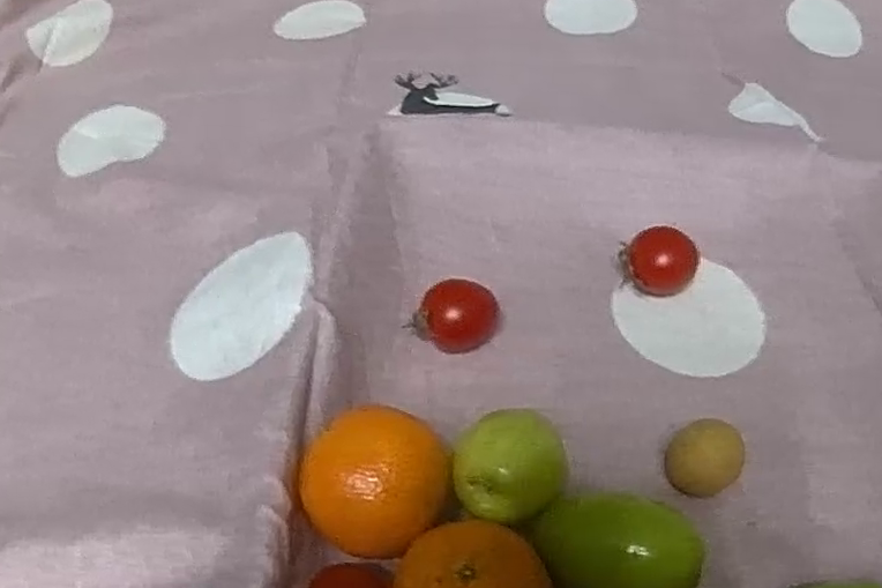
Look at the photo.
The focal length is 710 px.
> The small tan fruit seen at (703, 456) width? Use millimetres. Leave out the unit.
29
> Which has the lower depth value, the small tan fruit seen at (703, 456) or the pink polka-dot cloth seen at (547, 62)?
small tan fruit
